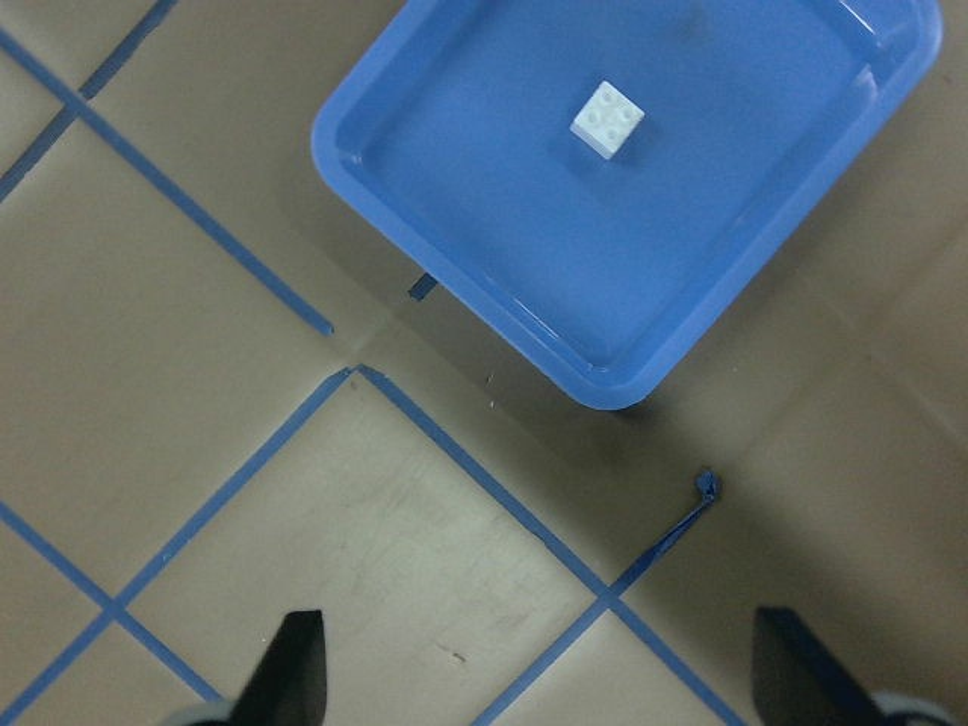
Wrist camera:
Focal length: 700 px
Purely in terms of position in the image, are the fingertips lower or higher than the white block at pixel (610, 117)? Lower.
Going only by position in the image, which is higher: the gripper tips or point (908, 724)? The gripper tips.
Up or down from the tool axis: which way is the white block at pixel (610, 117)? Up.
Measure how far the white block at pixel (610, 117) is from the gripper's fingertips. About 0.377 metres.
